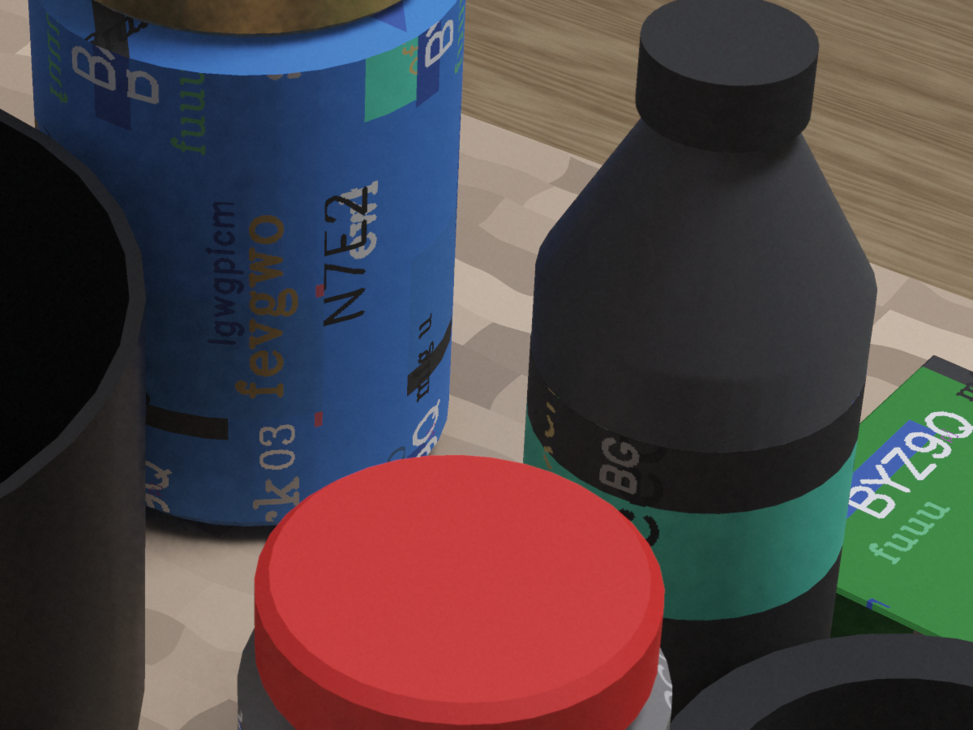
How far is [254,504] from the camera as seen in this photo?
25.73 inches

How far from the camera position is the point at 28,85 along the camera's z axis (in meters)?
0.804

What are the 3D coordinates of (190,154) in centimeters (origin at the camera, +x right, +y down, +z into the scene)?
(-5.7, -4.1, 60.3)

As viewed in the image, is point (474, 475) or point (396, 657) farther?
point (474, 475)

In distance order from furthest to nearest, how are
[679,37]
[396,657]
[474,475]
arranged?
[679,37] > [474,475] > [396,657]

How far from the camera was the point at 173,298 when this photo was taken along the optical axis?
2.048 ft

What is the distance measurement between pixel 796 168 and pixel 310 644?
156 millimetres

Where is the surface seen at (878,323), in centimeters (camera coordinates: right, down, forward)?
(9.2, -1.0, 73.4)

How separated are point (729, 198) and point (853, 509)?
0.136 m

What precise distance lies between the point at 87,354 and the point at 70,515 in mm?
84

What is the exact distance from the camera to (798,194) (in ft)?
1.736

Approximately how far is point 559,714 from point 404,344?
0.811ft

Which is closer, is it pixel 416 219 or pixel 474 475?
pixel 474 475

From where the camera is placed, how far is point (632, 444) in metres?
0.540

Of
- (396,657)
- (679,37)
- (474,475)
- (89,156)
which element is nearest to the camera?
(396,657)

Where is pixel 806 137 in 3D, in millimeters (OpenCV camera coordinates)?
(253, -180, 2471)

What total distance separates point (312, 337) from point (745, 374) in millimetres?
130

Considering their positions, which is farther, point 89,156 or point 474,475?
point 89,156

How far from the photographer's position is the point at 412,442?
0.668 m

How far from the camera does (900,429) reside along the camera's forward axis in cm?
66.5

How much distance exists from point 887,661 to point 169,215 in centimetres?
16.5

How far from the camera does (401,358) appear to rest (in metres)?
0.650

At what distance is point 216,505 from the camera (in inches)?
25.74
